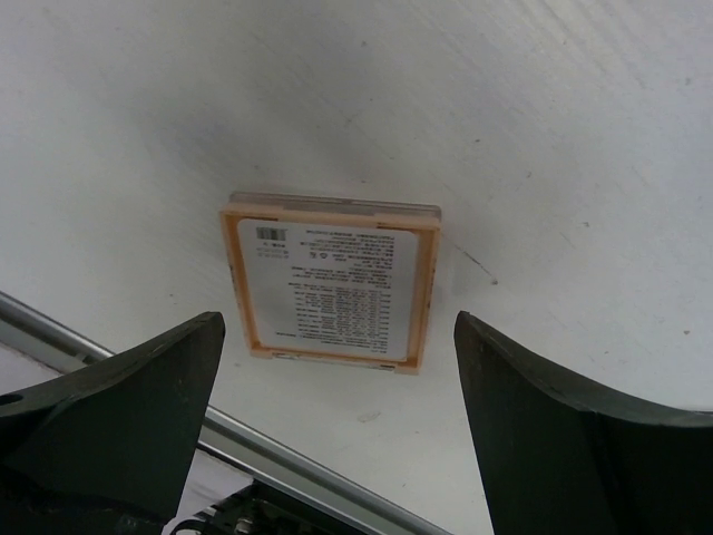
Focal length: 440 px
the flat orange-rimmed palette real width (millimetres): 70
